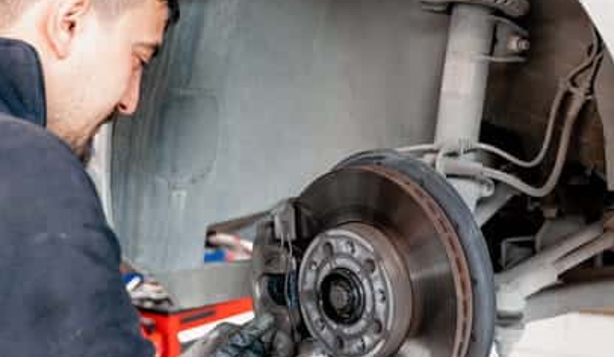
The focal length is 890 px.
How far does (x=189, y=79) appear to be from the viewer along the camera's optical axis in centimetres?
149

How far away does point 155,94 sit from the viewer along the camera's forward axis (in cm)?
147

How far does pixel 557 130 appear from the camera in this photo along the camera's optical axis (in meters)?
1.38

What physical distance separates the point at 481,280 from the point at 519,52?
1.28ft

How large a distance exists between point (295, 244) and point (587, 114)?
1.48ft

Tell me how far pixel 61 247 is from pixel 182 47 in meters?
0.83

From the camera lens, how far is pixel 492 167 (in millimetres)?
1355

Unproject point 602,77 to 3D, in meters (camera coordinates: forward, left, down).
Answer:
(1.07, -0.37, -0.12)

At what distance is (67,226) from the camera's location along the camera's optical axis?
2.24 ft

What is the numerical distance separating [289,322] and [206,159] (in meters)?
0.44

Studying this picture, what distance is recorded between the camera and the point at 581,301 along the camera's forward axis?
1328 millimetres

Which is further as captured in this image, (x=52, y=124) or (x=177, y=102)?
(x=177, y=102)

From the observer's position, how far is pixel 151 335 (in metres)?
2.58

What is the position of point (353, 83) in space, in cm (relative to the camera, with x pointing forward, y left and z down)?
(160, -8, -17)

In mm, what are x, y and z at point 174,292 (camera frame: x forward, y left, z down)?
(1530, 221, 193)

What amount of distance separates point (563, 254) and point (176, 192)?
670 millimetres

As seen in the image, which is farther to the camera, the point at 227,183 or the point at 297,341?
the point at 227,183

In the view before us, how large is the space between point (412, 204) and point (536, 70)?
428 millimetres

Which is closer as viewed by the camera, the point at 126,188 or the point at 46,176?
the point at 46,176

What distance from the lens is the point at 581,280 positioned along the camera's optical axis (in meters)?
1.36

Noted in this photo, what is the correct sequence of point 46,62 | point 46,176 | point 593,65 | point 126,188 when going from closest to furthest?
point 46,176 < point 46,62 < point 593,65 < point 126,188

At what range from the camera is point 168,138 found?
1509 mm

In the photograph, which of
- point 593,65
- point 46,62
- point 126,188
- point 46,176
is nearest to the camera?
point 46,176
